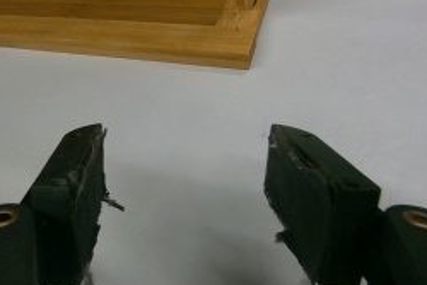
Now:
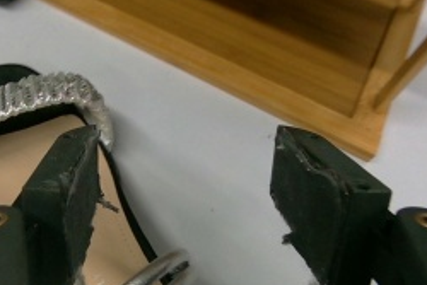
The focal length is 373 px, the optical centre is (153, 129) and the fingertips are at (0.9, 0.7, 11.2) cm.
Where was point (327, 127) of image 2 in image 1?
[183, 43]
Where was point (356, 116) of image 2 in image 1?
[220, 21]
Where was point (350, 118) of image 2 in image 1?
[213, 25]
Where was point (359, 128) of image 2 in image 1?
[225, 32]
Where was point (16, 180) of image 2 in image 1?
out of view
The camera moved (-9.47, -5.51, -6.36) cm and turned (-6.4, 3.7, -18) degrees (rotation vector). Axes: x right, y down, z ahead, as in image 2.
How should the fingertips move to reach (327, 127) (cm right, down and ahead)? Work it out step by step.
Match in image 1: (183, 43)
Lens distortion: small
With the camera's turn undone = (183, 43) rotated by (6.4, -3.7, 18) degrees = (192, 9)
Parallax in x = 192 − 327 = -135 px
Pixels from centre = 192 − 153 = 39 px
Depth = (focal length × move right − pixels from centre × move ahead) / parallax = (373 × (-9.47) − 39 × (-6.36)) / (-135) = (-3532.31 − (-248.04)) / (-135) = -3284.27 / (-135) = 24.3 cm
Right of the camera = (x − centre x) × depth / focal length = (327 − 153) × 24.3 / 373 = 11.3 cm
Down from the camera = (y − centre y) × depth / focal length = (127 − 129) × 24.3 / 373 = -0.1 cm
Offset = (right, down, depth) − fingertips = (11.3, -0.1, 24.3) − (0.9, 0.7, 11.2) = (10.4, -0.8, 13.1) cm
Between the fingers? no
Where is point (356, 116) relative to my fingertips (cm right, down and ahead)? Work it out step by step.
Match in image 1: (220, 21)
Lens distortion: small
With the camera's turn undone = (220, 21) rotated by (6.4, -3.7, 18) degrees = (235, 0)
Parallax in x = 235 − 356 = -121 px
Pixels from centre = 235 − 153 = 82 px
Depth = (focal length × move right − pixels from centre × move ahead) / parallax = (373 × (-9.47) − 82 × (-6.36)) / (-121) = (-3532.31 − (-521.52)) / (-121) = -3010.79 / (-121) = 24.9 cm
Right of the camera ≈ 13.7 cm
Down from the camera ≈ -0.8 cm
Offset = (right, down, depth) − fingertips = (13.7, -0.8, 24.9) − (0.9, 0.7, 11.2) = (12.8, -1.5, 13.7) cm
Between the fingers? no
